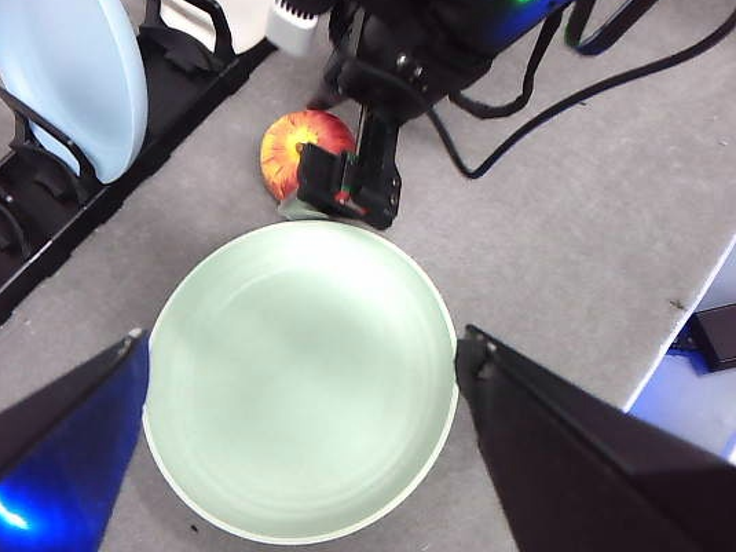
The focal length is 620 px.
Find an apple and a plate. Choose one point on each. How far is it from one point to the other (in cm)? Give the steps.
Apple: pixel (310, 125), depth ≈ 43.2 cm
Plate: pixel (300, 410), depth ≈ 39.9 cm
Offset in the image plane ≈ 18.7 cm
Depth offset = 43.2 − 39.9 = 3.3 cm
Distance = √(offset in the image plane² + depth offset²) = √(18.7² + 3.3²) = 19.0 cm
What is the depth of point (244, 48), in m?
0.533
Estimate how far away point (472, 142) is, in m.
0.477
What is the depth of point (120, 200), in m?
0.510
